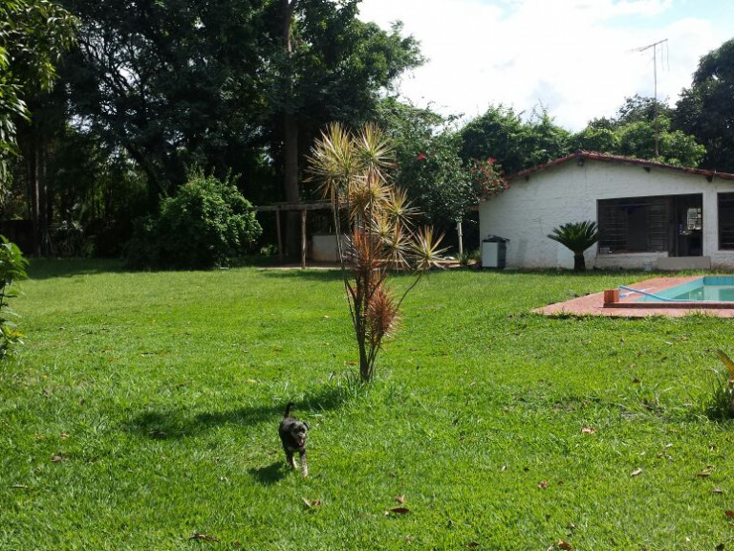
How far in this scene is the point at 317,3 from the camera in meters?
26.3

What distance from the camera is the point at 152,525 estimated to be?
394 cm

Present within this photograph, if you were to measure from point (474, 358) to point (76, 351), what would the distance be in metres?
4.58

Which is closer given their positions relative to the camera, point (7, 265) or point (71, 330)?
point (7, 265)

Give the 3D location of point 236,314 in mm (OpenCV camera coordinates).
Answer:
(-2104, 624, 11859)

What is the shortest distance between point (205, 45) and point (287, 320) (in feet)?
55.4

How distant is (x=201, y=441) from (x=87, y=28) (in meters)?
23.7

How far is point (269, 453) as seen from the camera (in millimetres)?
4972

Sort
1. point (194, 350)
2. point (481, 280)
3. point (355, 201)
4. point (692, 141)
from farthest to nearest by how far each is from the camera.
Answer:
point (692, 141) → point (481, 280) → point (194, 350) → point (355, 201)

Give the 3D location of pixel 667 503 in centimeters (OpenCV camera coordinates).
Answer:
(161, 122, 402)

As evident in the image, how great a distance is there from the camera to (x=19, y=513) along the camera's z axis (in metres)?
4.08

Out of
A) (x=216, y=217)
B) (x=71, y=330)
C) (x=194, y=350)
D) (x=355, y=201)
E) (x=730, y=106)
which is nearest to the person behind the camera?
(x=355, y=201)

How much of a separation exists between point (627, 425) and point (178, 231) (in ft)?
63.9

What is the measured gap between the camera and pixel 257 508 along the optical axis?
412 cm

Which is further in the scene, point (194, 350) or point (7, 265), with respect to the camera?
point (194, 350)

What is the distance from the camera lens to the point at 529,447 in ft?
16.4

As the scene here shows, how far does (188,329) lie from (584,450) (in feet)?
21.9

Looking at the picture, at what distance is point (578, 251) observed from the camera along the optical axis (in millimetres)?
20077

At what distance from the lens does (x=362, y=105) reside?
26.0m

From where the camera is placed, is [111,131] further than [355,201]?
Yes

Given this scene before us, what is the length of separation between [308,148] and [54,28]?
23021mm

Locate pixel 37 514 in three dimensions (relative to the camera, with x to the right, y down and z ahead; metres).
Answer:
(-1.83, 1.33, 4.06)

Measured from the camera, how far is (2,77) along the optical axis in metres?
5.43
